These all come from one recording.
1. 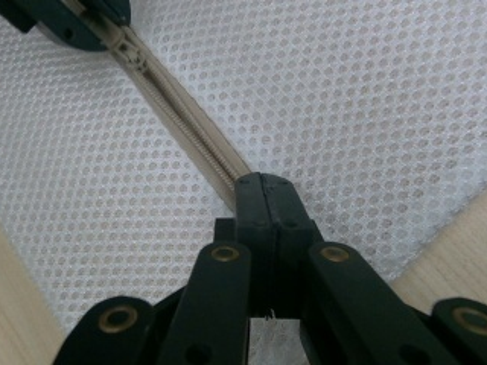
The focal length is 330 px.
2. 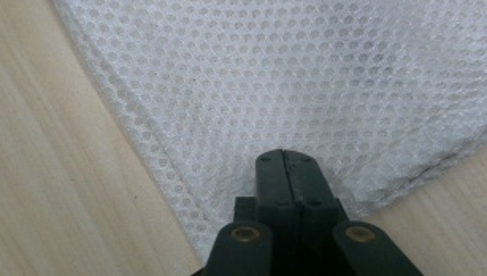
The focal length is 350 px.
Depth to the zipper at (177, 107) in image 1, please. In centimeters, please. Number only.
12
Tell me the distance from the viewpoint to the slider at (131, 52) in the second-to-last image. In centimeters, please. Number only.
13
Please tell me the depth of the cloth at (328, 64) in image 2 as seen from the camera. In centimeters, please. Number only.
11
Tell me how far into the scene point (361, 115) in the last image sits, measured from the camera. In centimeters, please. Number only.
10
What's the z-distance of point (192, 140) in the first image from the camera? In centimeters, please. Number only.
11
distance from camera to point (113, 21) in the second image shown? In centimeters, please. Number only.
13
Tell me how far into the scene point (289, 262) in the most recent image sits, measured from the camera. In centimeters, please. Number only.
7
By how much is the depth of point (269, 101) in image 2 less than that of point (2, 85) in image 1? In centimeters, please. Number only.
3
